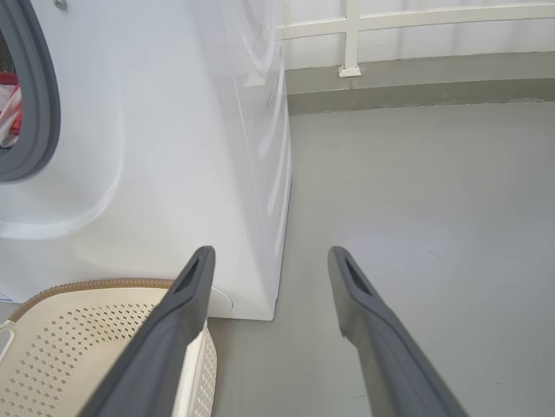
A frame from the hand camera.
Is the low kerb at pixel (425, 80) less than 200 cm away from where the picture was taken?
(1) No (2) Yes
-> (2)
How much extra distance from the camera does the point at (25, 256) have compared with the white washing machine at pixel (152, 144)?
(1) 14.5 cm (2) 25.9 cm
-> (1)
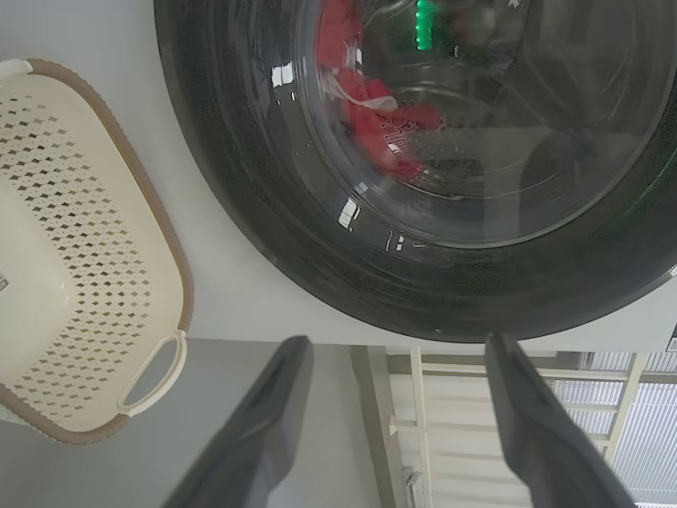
Is the point at (36, 9) less than 60 cm away from where the picture was taken?
(1) No (2) Yes
-> (2)
How much extra distance from the camera does the point at (240, 317) have compared with the door at pixel (252, 184)?
(1) 15.5 cm (2) 29.7 cm
-> (1)
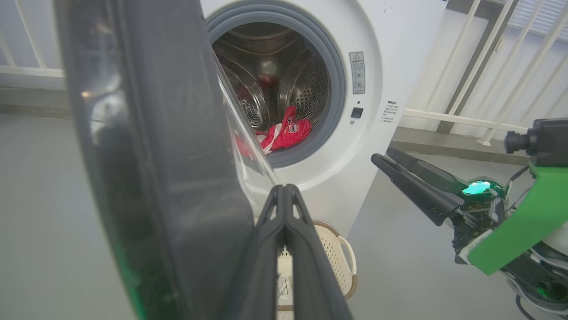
Is the white railing at pixel (466, 120) less than 300 cm away from where the picture was taken?
(1) No (2) Yes
-> (2)
How much extra distance from the camera does the point at (484, 108) have compared with the point at (82, 226)?
(1) 69.4 cm (2) 103.2 cm (3) 227.8 cm (4) 153.3 cm
-> (1)
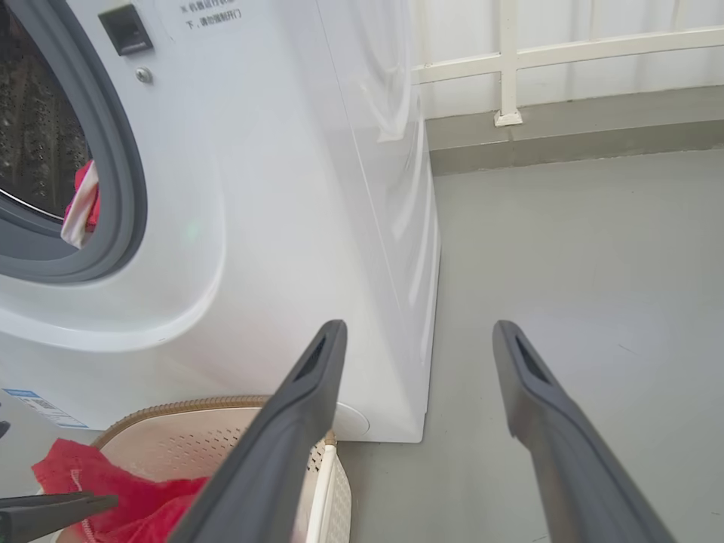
Is the white railing at pixel (506, 68) less than 230 cm away from where the picture was taken?
(1) Yes (2) No
-> (1)
How much extra distance from the camera does the point at (439, 86) have compared with the point at (179, 366)?
(1) 8.5 cm (2) 71.7 cm (3) 17.2 cm (4) 35.2 cm
-> (2)
